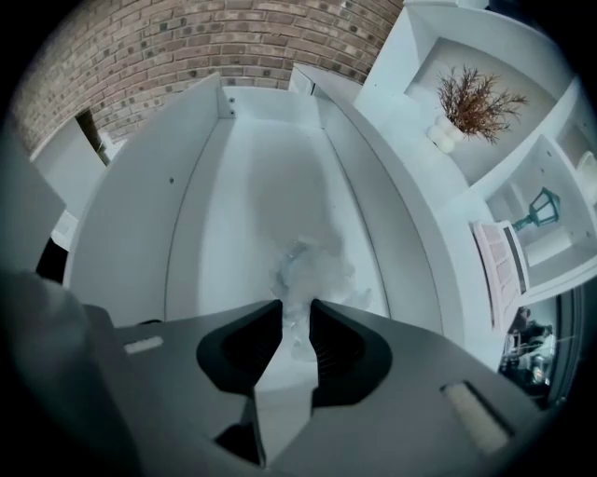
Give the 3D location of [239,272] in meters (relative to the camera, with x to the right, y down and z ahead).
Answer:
(-0.073, 0.047, 0.161)

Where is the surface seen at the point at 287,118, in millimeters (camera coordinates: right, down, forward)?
(-31, -307, 312)

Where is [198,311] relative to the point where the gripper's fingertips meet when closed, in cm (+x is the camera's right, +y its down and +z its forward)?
(-11.2, 3.8, 2.5)

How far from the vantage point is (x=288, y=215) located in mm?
207

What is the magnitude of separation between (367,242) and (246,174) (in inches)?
9.10

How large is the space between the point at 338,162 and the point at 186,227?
312mm

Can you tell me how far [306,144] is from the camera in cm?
29.5

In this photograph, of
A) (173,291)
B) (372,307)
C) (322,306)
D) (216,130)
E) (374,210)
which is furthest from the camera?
(216,130)

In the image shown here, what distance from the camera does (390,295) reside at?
0.552ft

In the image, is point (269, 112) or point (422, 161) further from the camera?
point (269, 112)

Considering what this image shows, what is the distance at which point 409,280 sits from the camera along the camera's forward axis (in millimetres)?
131

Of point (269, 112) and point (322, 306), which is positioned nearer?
point (322, 306)

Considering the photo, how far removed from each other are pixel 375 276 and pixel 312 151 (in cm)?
28.1

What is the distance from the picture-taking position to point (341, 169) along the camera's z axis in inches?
10.95

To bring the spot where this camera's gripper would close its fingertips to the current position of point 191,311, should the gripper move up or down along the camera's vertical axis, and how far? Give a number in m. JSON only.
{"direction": "down", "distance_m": 0.039}

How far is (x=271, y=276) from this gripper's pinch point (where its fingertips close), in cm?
6.7

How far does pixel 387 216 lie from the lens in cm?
16.2

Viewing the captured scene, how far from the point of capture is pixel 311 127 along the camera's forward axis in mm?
339

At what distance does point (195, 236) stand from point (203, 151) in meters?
0.183

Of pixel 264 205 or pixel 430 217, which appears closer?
pixel 430 217

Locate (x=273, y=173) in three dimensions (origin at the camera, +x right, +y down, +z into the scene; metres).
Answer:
(-0.045, -0.106, 0.234)

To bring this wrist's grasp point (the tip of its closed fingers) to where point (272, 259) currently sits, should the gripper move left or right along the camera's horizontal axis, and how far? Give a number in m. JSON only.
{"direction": "left", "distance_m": 0.027}

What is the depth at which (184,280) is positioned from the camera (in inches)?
5.53

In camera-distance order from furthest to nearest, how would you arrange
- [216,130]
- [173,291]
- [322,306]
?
[216,130], [173,291], [322,306]

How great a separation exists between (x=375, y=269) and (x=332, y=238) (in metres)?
0.083

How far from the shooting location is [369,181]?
187 mm

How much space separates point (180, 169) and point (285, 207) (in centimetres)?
17.6
